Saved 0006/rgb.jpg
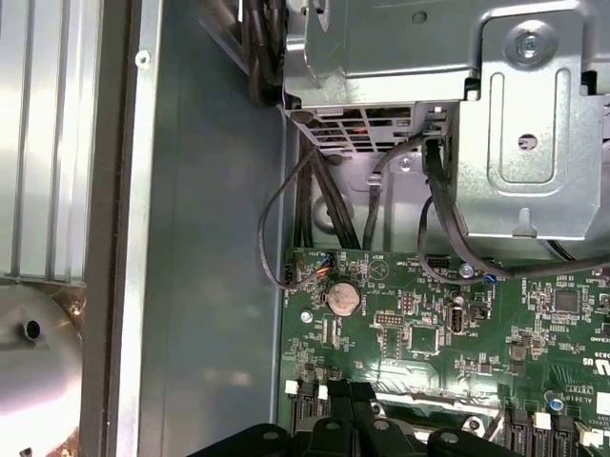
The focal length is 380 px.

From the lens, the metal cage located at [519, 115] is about 13.9 cm away.
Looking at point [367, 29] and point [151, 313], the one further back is point [367, 29].
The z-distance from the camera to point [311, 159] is 24.6 cm.
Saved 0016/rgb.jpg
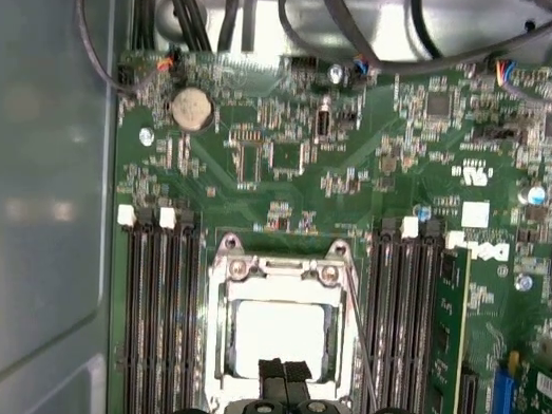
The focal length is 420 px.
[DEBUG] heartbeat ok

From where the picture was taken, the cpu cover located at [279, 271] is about 20.8 cm away.
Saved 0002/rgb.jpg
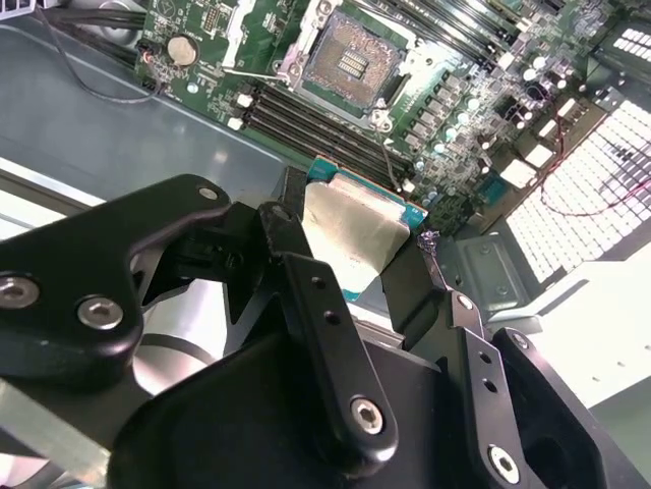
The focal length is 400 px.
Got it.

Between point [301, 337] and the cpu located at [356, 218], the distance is 7.8 cm.
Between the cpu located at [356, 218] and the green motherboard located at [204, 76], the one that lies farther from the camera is the green motherboard.
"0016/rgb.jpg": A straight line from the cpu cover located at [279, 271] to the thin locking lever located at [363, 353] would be 6.1 cm long.
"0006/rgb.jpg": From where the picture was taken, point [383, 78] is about 15.4 cm away.
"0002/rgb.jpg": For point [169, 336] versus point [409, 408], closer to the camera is point [409, 408].
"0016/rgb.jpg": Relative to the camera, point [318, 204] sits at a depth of 21.3 cm.
